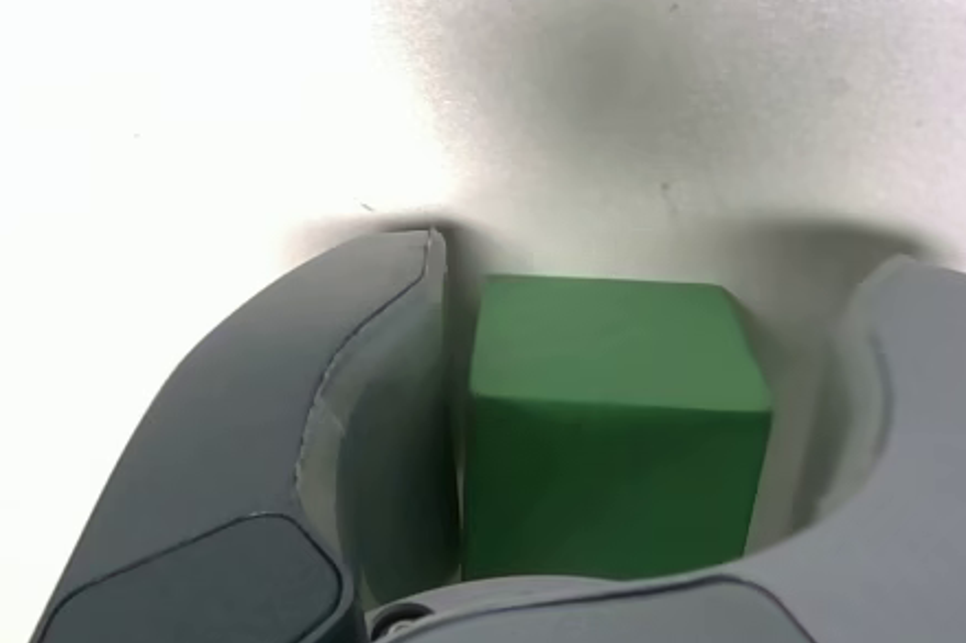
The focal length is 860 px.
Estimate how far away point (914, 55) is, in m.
0.123
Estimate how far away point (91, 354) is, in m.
0.163
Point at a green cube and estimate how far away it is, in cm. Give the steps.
Location: (615, 424)
Opposite edges: (468, 425), (769, 438)
Apparent span = √((769 − 468)² + (438 − 425)²) = 301 px
Real span ≈ 3.8 cm
Depth = focal length × real span / apparent span = 860 × 3.8 / 301 = 10.9 cm
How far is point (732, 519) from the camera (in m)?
0.114
